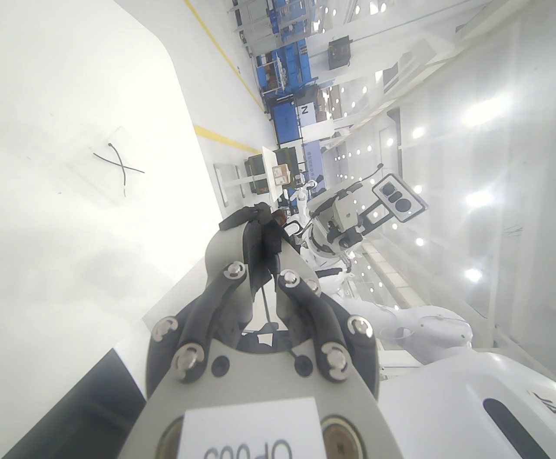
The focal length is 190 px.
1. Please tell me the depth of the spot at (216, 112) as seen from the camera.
Approx. 96.1 inches.
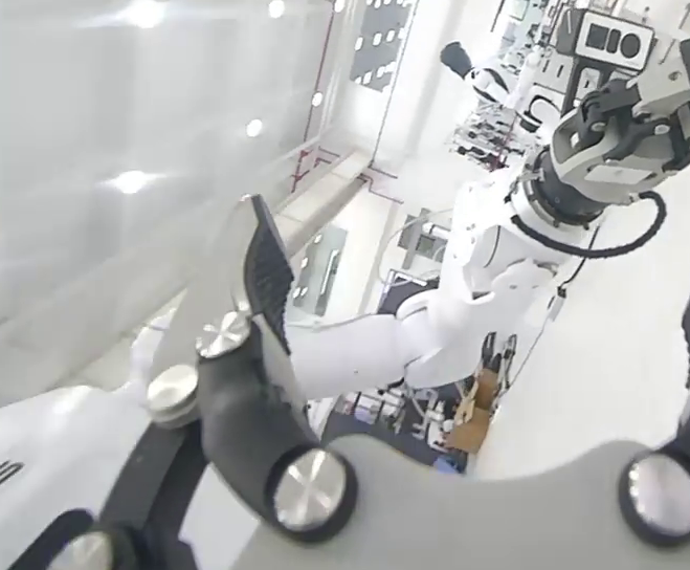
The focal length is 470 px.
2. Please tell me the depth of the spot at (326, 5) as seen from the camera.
Approx. 286.4 inches.
